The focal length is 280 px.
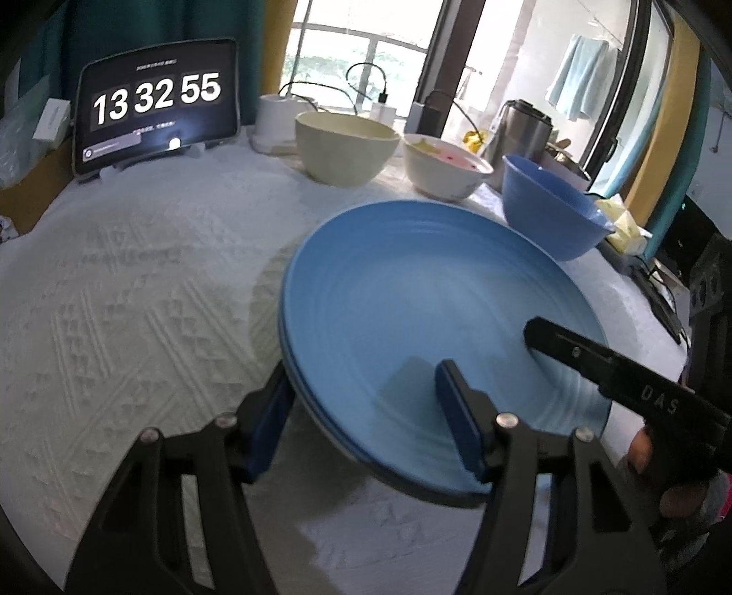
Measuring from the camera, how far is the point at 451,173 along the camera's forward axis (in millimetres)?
274

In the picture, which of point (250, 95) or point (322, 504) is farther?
point (250, 95)

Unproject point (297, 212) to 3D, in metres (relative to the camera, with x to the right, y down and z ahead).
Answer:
(-0.058, -0.073, 0.235)

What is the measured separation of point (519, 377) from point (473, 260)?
0.089 metres

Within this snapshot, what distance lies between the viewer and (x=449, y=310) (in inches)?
6.14

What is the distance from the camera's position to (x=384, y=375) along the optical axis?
0.117 metres

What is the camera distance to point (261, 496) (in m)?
0.090

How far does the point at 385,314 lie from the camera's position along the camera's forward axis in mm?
142

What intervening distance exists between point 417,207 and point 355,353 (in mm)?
118

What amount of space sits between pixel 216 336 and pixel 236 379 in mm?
29

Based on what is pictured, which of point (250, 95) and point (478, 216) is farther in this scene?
point (250, 95)

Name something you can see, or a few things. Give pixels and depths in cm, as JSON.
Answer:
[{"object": "steel kettle", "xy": [519, 131], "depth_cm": 32.8}, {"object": "white-pink bowl", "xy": [446, 167], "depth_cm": 26.9}, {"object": "tablet clock", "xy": [158, 124], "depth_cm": 23.7}, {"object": "big blue bowl", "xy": [551, 211], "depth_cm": 22.2}, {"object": "cream bowl", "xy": [346, 149], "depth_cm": 24.2}]

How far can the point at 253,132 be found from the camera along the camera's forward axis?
34.7cm

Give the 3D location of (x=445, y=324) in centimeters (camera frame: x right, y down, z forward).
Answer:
(4.5, 1.6, 14.8)

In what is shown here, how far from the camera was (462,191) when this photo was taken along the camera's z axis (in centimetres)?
29.8

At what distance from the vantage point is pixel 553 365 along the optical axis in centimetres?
13.8

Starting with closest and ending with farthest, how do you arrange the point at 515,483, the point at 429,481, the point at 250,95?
the point at 515,483, the point at 429,481, the point at 250,95

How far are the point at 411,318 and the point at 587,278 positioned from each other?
0.314m
